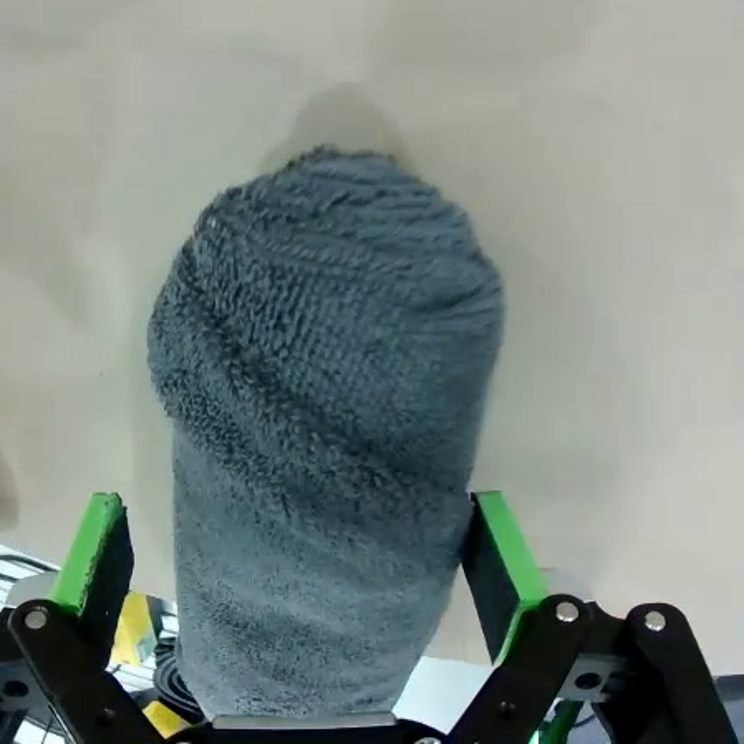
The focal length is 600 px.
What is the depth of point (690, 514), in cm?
19.0
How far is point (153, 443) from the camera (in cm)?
21.7
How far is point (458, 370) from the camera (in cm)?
11.8
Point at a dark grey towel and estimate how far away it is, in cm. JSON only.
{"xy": [325, 413], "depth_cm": 11.6}
